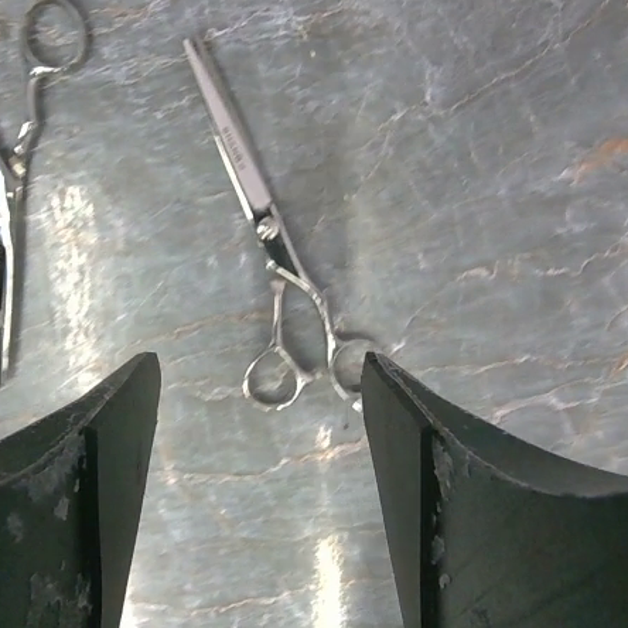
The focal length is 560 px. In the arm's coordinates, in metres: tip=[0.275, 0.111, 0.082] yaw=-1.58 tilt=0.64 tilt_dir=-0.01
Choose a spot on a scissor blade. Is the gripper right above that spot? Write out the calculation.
Scissor blade: pixel (231, 136)
Spot straight below the gripper: (261, 300)
Gap right in the image ≈ -0.011 m
Gap up in the image ≈ 0.064 m
Image right, in the arm's axes = (cos(yaw), sin(yaw)) = (cos(-1.58), sin(-1.58)) = (-0.009, -1.000)
Image up, in the arm's axes = (-sin(yaw), cos(yaw)) = (1.000, -0.009)
Move = gap right * image right + gap up * image up = -0.011 * (-0.009, -1.000) + 0.064 * (1.000, -0.009) = (0.064, 0.010) m
Goal = tip + move = (0.275, 0.111) + (0.064, 0.010) = (0.339, 0.121) m
Length of the move = sqrt(0.064^2 + 0.010^2) = 0.065 m
Lined up (within 0.02 m)? 0.065 >= 0.02, so no
